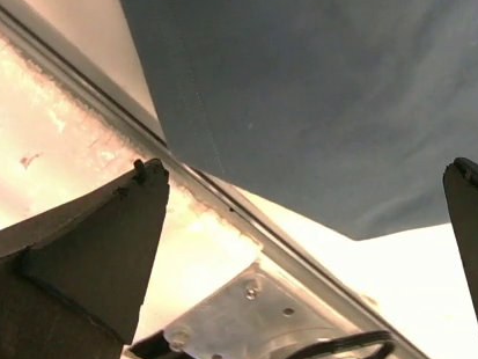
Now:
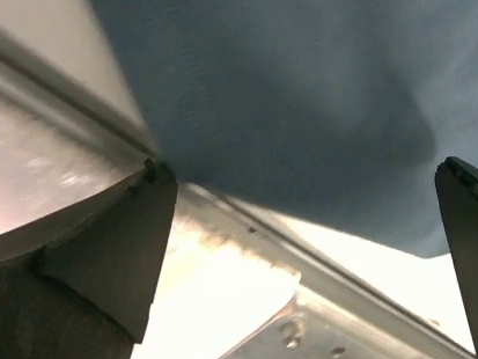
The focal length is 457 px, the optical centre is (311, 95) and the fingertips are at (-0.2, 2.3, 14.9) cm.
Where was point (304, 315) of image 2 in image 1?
[263, 276]
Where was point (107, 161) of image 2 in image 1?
[131, 141]
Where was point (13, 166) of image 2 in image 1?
[71, 138]
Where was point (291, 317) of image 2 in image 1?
[252, 276]
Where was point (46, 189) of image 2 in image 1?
[91, 156]
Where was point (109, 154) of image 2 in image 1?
[133, 137]
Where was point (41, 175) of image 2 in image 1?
[88, 146]
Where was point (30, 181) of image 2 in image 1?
[81, 150]
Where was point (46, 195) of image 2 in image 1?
[91, 160]
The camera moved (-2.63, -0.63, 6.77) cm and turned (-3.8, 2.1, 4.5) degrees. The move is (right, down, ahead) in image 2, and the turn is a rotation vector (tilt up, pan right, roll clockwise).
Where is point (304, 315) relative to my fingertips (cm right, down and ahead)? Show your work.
Same point in image 1: (263, 276)
Lens distortion: small
With the camera's turn undone = (263, 276) rotated by (3.8, -2.1, -4.5) degrees = (260, 246)
Shift in y = 246 - 315 = -69 px
Pixels from centre = 246 - 95 = 151 px
Depth = (focal length · move down - pixels from centre · move ahead) / shift = (457 · (-0.63) - 151 · 6.77) / (-69) = (-287.91 - 1022.27) / (-69) = -1310.18 / (-69) = 19.0 cm
Right of the camera = (x - centre x) · depth / focal length = (304 - 311) · 19.0 / 457 = -0.3 cm
Down from the camera = (y - centre y) · depth / focal length = (315 - 95) · 19.0 / 457 = 9.1 cm
Offset = (right, down, depth) - fingertips = (-0.3, 9.1, 19.0) - (-0.2, 2.3, 14.9) = (-0.1, 6.8, 4.1) cm
Between the fingers? no
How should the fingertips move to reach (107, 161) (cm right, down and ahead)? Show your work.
Same point in image 1: (131, 141)
Lens distortion: small
With the camera's turn undone = (131, 141) rotated by (3.8, -2.1, -4.5) degrees = (115, 126)
Shift in y = 126 - 161 = -35 px
Pixels from centre = 126 - 95 = 31 px
Depth = (focal length · move down - pixels from centre · move ahead) / shift = (457 · (-0.63) - 31 · 6.77) / (-35) = (-287.91 - 209.87) / (-35) = -497.78 / (-35) = 14.2 cm
Right of the camera = (x - centre x) · depth / focal length = (107 - 311) · 14.2 / 457 = -6.3 cm
Down from the camera = (y - centre y) · depth / focal length = (161 - 95) · 14.2 / 457 = 2.1 cm
Offset = (right, down, depth) - fingertips = (-6.3, 2.1, 14.2) - (-0.2, 2.3, 14.9) = (-6.1, -0.2, -0.7) cm
Between the fingers? no
